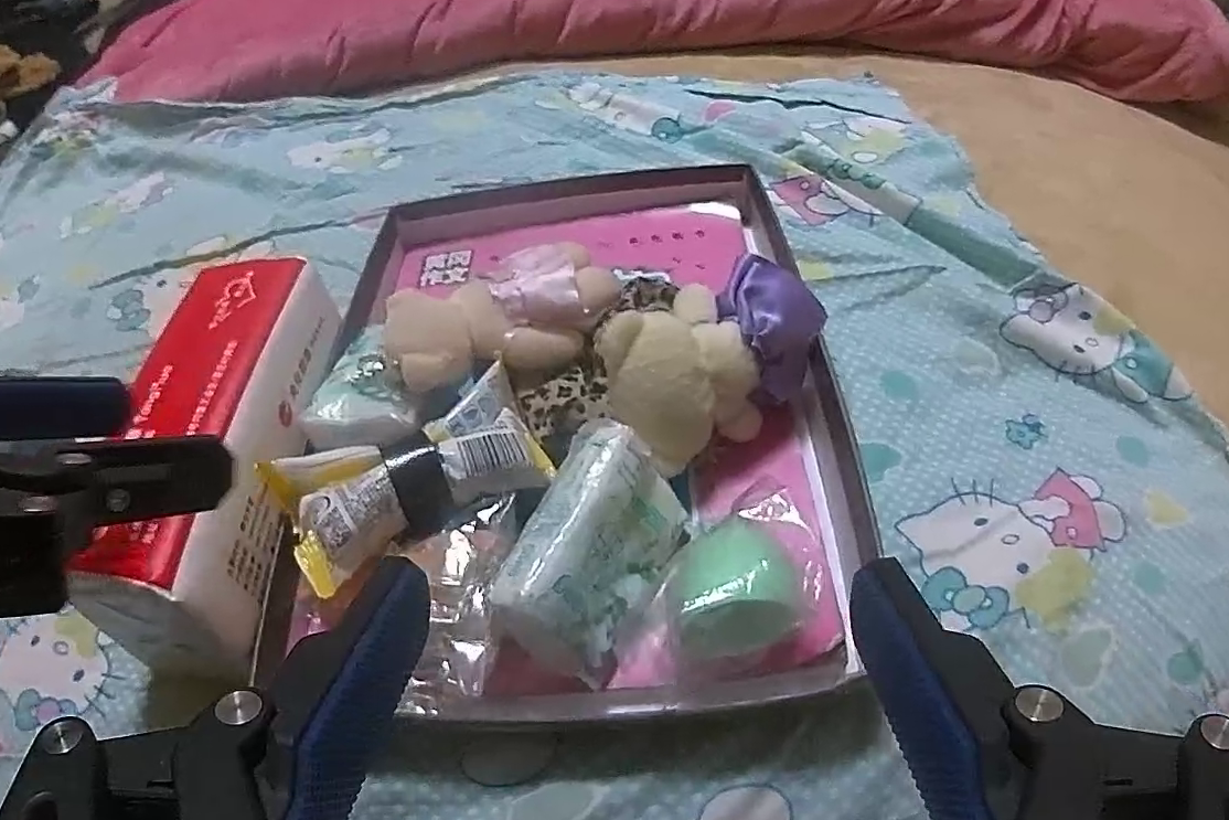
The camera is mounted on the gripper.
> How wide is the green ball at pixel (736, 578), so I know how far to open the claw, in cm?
4.0 cm
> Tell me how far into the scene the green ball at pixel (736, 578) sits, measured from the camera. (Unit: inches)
7.9 in
